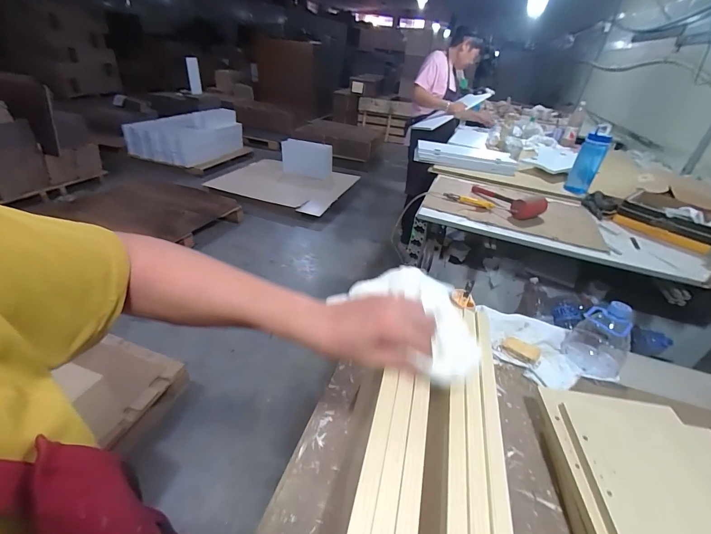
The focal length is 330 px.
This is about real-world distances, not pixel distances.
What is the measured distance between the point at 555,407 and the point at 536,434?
6.9 cm

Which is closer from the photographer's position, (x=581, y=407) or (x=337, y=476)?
(x=337, y=476)

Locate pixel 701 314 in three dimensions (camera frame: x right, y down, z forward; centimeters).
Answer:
(145.0, 19.8, 138.8)

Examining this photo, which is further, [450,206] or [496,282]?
[496,282]

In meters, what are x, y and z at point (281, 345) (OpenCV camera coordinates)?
(-0.372, 0.391, 1.659)

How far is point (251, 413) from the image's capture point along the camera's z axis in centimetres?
148.7

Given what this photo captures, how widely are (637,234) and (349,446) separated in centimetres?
141.7

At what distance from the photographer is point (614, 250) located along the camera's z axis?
114.9 cm

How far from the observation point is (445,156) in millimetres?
1772

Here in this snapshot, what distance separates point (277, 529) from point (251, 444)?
3.841 ft

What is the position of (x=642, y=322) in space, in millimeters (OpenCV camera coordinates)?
(1316, 254, 1522)

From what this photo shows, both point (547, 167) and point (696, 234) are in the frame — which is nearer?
point (696, 234)

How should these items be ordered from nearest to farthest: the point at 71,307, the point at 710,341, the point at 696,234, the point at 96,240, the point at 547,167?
the point at 71,307, the point at 96,240, the point at 696,234, the point at 710,341, the point at 547,167

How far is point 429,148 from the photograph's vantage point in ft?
6.043

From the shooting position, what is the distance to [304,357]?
63.54 inches

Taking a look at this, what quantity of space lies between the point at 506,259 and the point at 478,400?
139.7cm

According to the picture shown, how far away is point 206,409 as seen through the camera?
1483mm

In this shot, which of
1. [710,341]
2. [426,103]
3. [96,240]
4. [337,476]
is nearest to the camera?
[96,240]

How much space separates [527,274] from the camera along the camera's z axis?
156.0cm

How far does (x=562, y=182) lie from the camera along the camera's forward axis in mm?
1744

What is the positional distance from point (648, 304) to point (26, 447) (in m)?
1.965

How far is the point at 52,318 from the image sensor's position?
23.3 centimetres

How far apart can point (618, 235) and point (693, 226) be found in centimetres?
21.9
